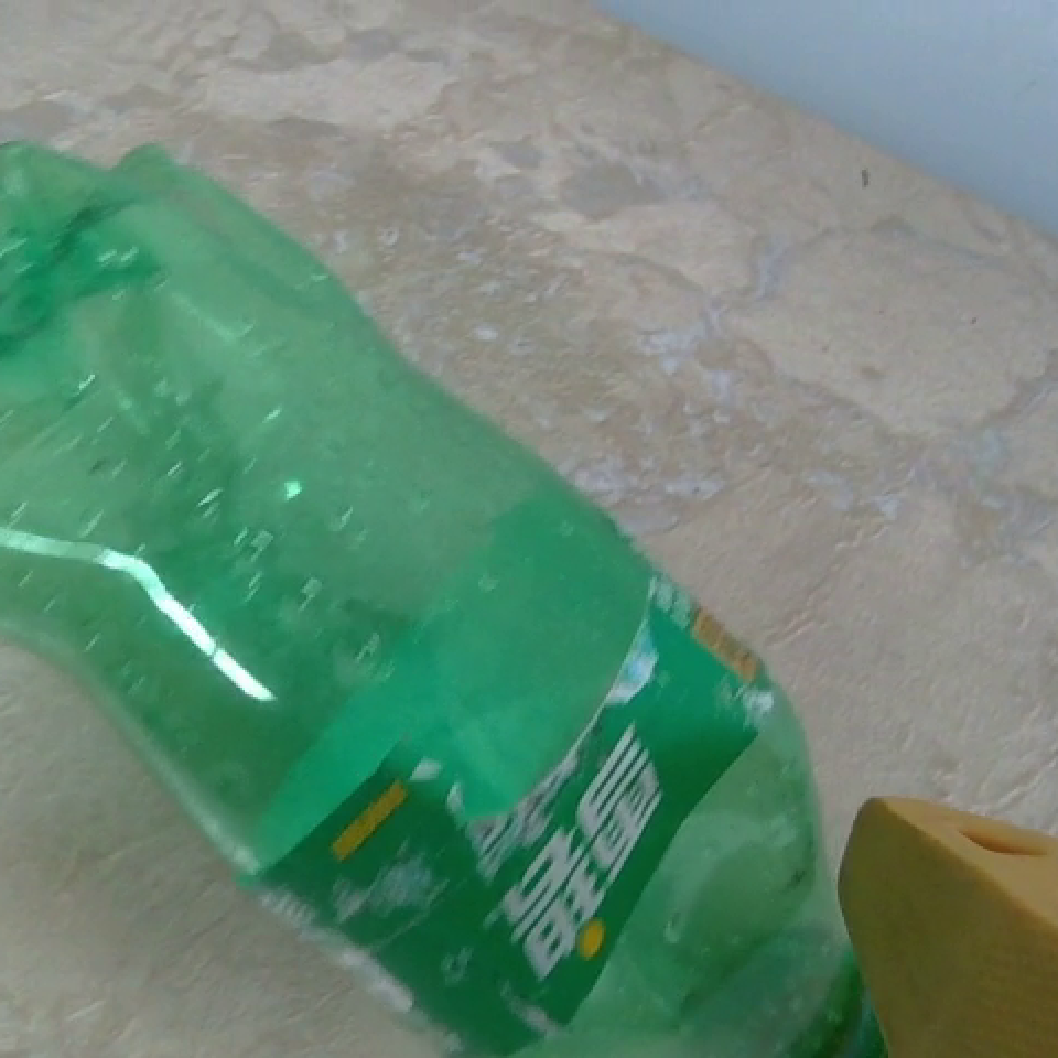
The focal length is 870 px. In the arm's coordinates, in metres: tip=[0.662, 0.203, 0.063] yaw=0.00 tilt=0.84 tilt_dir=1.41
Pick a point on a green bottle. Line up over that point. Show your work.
Green bottle: at (463, 737)
Going straight down, the gripper lands at: (413, 836)
Gap right in the picture ≈ 0.002 m
Gap up in the picture ≈ 0.008 m
Picture right, in the arm's axes = (cos(yaw), sin(yaw)) = (cos(0.00), sin(0.00)) = (1.000, 0.000)
Picture up, in the arm's axes = (-sin(yaw), cos(yaw)) = (0.000, 1.000)
Move = gap right × picture right + gap up × picture up = 0.002 × (1.000, 0.000) + 0.008 × (0.000, 1.000) = (0.002, 0.008) m
New position = tip + move = (0.662, 0.203) + (0.002, 0.008) = (0.664, 0.211) m
Distance to move = √(0.002² + 0.008²) = 0.008 m
Already lined up (within 0.02 m)? 0.008 < 0.02, so yes
